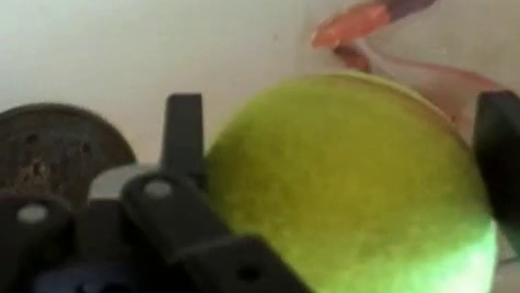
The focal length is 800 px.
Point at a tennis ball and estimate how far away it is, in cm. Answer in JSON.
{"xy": [341, 162], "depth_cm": 14.3}
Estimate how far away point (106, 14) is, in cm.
34.8
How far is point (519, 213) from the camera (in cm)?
14.3
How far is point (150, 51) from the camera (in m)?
0.361
